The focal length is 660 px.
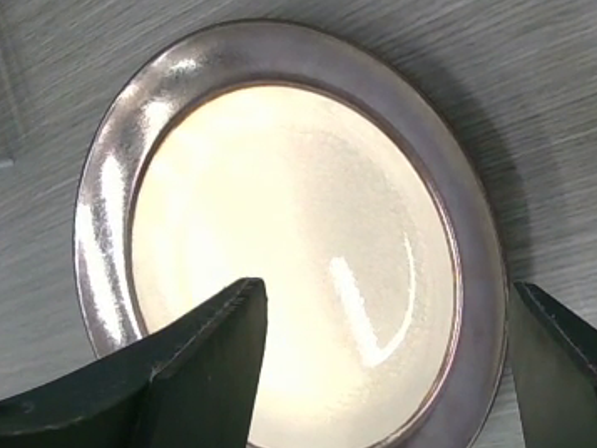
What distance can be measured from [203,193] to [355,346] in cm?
9.7

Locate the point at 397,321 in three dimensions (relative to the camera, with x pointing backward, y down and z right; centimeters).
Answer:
(-27.7, 4.2, 4.2)

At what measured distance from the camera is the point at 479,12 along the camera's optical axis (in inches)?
9.85

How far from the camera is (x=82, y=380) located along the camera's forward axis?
0.304 feet

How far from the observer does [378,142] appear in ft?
0.822

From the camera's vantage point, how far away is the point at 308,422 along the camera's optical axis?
29.2 cm

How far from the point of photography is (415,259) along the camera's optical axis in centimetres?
26.6

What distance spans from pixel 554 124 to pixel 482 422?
118 mm

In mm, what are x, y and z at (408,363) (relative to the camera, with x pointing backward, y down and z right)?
(-269, 58, 46)

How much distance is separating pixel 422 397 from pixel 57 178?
24.8 centimetres

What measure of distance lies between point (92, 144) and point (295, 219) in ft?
0.365

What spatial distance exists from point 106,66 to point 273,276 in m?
0.154

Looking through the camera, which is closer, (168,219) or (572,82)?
(572,82)

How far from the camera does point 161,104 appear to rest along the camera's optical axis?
0.304m

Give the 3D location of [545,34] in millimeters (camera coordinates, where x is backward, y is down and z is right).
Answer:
(-238, -73, 94)

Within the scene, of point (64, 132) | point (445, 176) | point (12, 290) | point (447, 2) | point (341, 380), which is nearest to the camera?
point (445, 176)

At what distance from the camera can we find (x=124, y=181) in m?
0.326

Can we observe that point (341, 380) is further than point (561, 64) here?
Yes

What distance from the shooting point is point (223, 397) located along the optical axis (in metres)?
0.116

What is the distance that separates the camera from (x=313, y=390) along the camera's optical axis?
0.956 ft

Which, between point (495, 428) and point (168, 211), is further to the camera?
point (168, 211)

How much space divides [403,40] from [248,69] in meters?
0.065

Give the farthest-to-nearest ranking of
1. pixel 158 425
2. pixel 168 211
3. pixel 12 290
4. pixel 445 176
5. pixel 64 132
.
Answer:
pixel 12 290 → pixel 64 132 → pixel 168 211 → pixel 445 176 → pixel 158 425
